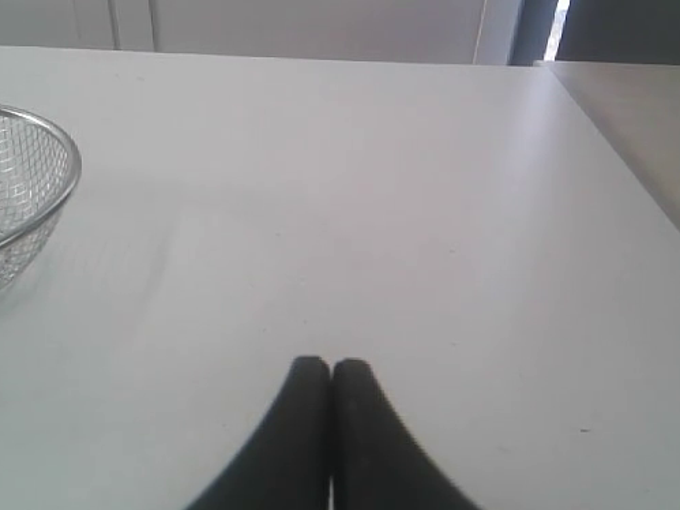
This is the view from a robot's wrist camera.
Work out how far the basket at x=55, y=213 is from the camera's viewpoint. Approximately 13.9 in.
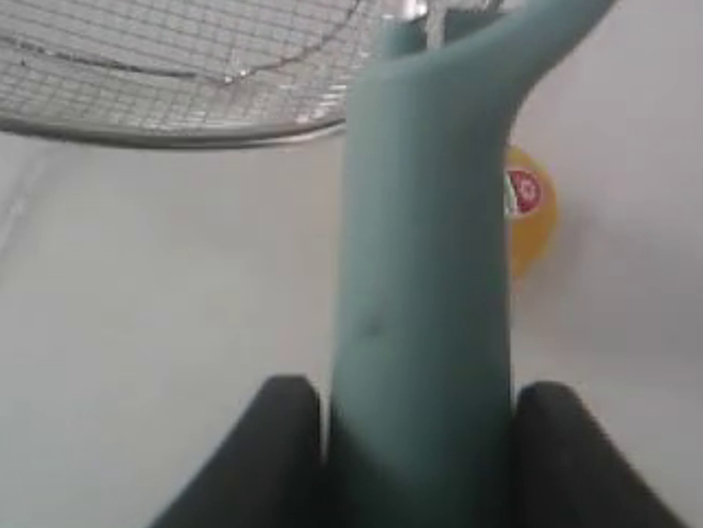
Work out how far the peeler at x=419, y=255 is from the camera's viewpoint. Approximately 4.1 in.
